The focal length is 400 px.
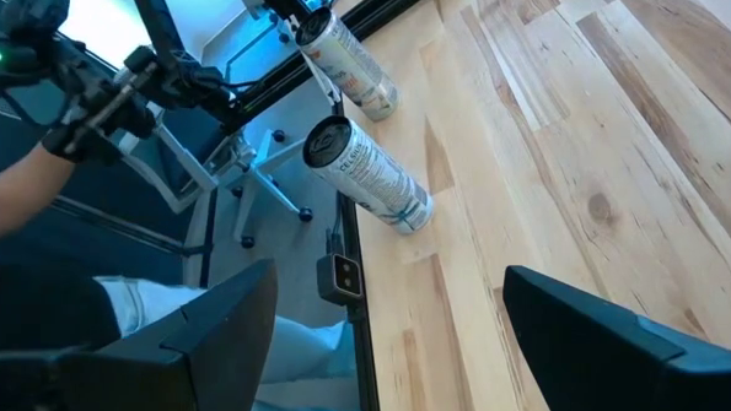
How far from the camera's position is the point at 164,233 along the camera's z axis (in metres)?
2.23

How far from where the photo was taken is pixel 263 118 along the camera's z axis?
2.52m

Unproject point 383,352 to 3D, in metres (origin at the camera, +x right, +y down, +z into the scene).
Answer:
(0.019, 0.154, 0.413)

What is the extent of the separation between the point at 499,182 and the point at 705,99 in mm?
181

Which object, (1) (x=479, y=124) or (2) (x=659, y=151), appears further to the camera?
(1) (x=479, y=124)

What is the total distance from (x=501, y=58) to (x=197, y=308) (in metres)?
0.51

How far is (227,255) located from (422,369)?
1.88m

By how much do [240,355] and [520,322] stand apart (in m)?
0.07

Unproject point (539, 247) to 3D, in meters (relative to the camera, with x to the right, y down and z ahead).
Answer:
(0.160, 0.039, 0.367)

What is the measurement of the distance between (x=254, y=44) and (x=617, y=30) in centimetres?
308.9

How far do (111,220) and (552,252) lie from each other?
222.1cm

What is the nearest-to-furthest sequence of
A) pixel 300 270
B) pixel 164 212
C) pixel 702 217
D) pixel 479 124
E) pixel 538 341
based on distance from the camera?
pixel 538 341 < pixel 702 217 < pixel 479 124 < pixel 300 270 < pixel 164 212

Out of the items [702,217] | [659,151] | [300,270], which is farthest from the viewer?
[300,270]

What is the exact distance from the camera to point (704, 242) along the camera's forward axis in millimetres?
299

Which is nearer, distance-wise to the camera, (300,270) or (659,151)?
(659,151)

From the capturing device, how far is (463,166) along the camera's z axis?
456 millimetres

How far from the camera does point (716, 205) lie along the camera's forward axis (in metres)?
0.30

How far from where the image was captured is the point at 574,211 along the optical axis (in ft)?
1.19

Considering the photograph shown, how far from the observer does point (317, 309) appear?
61.80 inches

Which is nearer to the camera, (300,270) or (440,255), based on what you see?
(440,255)

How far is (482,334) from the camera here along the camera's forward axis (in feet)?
1.19

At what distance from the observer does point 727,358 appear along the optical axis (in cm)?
6.2

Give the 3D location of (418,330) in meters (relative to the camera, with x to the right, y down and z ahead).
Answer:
(0.053, 0.127, 0.401)
